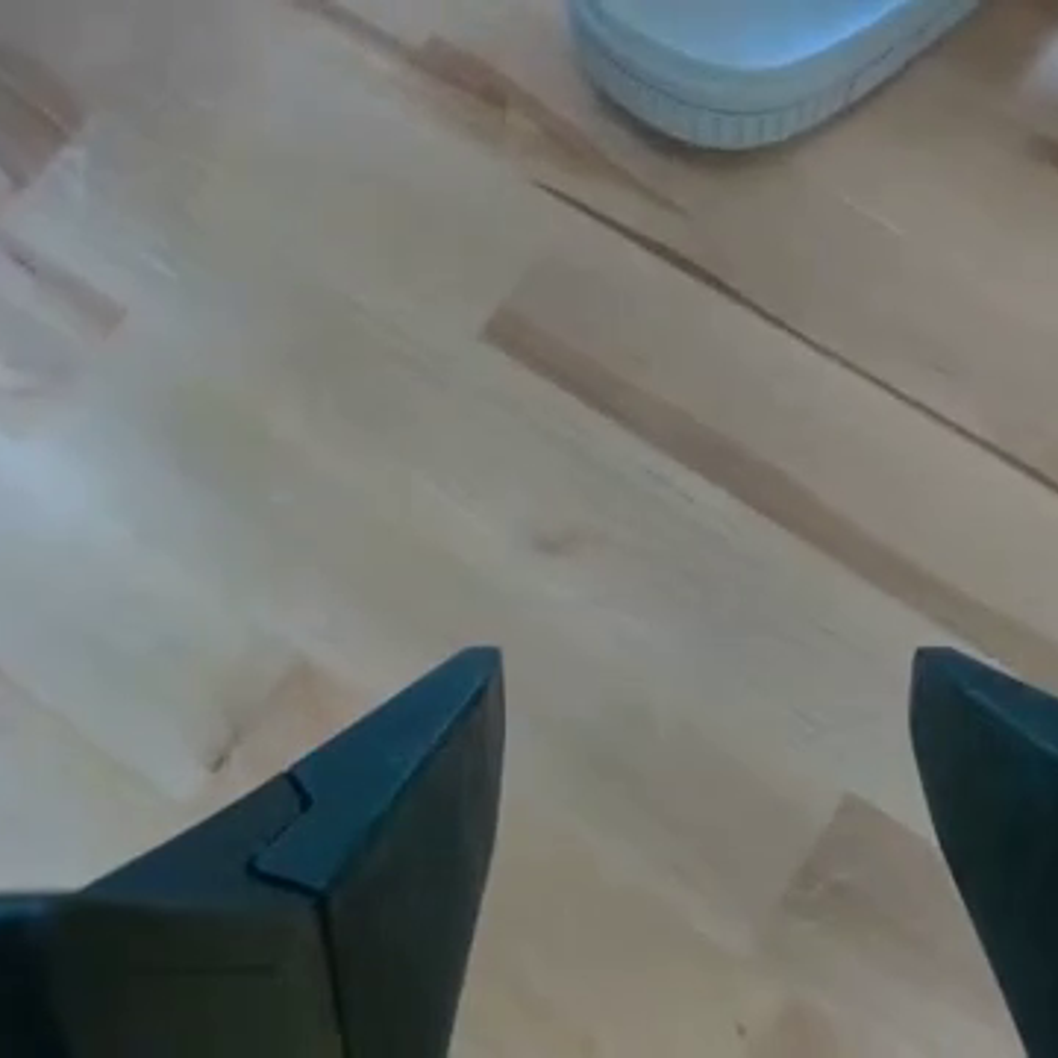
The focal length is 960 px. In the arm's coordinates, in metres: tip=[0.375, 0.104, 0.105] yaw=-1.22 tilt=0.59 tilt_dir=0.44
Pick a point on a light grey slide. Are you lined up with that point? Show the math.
Light grey slide: pixel (736, 72)
Spot straight below the gripper: (722, 717)
Error right in the picture ≈ 0.006 m
Error up in the picture ≈ 0.149 m
Picture right, in the arm's axes = (cos(yaw), sin(yaw)) = (cos(-1.22), sin(-1.22)) = (0.344, -0.939)
Picture up, in the arm's axes = (-sin(yaw), cos(yaw)) = (0.939, 0.344)
Move = error right × picture right + error up × picture up = 0.006 × (0.344, -0.939) + 0.149 × (0.939, 0.344) = (0.142, 0.046) m
Target = tip + move = (0.375, 0.104) + (0.142, 0.046) = (0.517, 0.150) m
Length of the move = √(0.142² + 0.046²) = 0.149 m
Lined up (within 0.02 m)? 0.149 ≥ 0.02, so no
